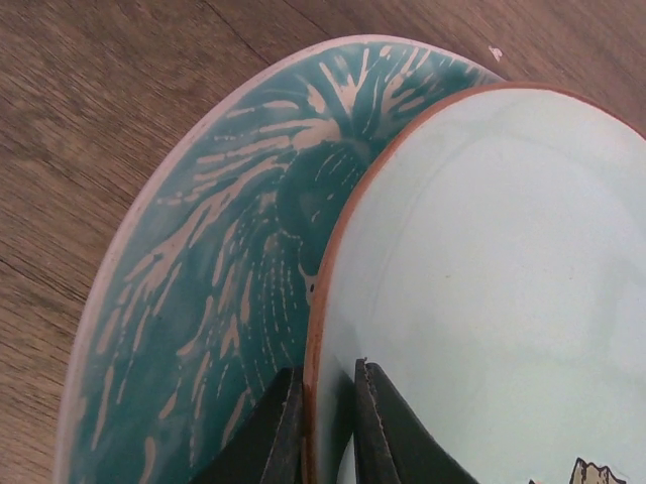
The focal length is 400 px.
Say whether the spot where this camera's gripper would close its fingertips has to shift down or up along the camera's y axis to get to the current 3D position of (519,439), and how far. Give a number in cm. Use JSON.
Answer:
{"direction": "down", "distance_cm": 3.2}

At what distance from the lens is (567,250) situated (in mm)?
154

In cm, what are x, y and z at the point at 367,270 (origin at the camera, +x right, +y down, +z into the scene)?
(1.2, 0.7, 11.5)

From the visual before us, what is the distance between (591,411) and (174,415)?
153 mm

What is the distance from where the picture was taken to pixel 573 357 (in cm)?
15.1

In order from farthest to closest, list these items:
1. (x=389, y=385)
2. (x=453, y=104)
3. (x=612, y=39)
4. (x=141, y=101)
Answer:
(x=612, y=39)
(x=141, y=101)
(x=453, y=104)
(x=389, y=385)

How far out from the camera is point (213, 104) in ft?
0.506

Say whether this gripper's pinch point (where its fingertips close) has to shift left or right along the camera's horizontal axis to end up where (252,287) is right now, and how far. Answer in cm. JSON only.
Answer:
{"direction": "left", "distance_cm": 1.9}

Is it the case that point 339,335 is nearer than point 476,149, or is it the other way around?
point 339,335

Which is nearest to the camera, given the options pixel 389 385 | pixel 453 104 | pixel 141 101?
pixel 389 385

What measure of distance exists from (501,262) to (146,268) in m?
0.117

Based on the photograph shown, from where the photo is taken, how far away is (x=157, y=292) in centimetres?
8.1

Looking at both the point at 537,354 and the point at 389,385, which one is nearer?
the point at 389,385

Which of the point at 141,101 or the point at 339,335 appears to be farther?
the point at 141,101

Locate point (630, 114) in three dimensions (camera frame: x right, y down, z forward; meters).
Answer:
(0.209, -0.091, 0.270)

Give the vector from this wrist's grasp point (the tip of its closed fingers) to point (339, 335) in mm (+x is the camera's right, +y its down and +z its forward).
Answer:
(3, -11, 11)

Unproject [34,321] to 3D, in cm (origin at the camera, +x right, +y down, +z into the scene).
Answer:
(-9.0, 2.3, 12.1)

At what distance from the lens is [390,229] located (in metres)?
0.119

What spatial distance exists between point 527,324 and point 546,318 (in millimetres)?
10

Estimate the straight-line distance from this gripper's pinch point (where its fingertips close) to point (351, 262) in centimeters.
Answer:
3.5

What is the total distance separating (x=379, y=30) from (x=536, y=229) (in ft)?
0.401

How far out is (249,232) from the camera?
98 mm

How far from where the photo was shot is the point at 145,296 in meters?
0.079

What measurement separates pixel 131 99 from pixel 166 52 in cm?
2.4

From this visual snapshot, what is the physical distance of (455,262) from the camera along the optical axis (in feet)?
0.432

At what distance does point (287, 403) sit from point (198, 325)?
0.101 ft

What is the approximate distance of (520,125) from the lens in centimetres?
13.8
